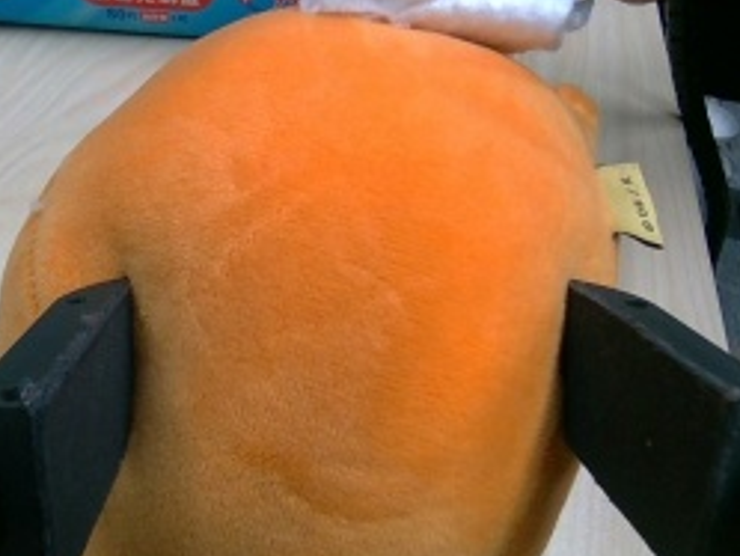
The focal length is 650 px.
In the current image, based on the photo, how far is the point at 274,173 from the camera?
0.083 m

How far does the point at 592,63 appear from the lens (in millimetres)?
350

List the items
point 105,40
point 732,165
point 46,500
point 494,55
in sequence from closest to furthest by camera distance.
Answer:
1. point 46,500
2. point 494,55
3. point 105,40
4. point 732,165

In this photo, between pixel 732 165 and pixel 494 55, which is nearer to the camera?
pixel 494 55

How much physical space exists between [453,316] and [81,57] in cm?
26.2

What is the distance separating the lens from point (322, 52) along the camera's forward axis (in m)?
0.093

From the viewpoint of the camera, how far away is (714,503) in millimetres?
68

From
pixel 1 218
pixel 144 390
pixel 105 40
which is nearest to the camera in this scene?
pixel 144 390

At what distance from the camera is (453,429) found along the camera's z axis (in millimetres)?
78

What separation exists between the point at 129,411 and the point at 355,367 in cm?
3.1

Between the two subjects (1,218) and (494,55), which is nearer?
(494,55)

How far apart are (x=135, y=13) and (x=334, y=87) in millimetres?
234

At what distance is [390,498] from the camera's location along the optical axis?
0.076m

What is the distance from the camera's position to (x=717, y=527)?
68 millimetres

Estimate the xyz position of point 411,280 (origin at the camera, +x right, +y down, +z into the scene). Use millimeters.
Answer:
(5, 0, 81)

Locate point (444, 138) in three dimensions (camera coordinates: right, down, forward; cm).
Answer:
(1.0, -1.9, 8.9)

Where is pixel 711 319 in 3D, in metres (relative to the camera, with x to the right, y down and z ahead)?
(0.116, 0.014, 0.238)

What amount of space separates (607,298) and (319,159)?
0.138 ft

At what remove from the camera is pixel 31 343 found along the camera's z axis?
0.222ft

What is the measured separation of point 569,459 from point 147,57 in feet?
0.856

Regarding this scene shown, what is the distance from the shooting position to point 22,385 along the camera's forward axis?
0.060m

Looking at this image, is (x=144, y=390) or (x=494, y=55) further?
(x=494, y=55)

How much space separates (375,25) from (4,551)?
88 mm
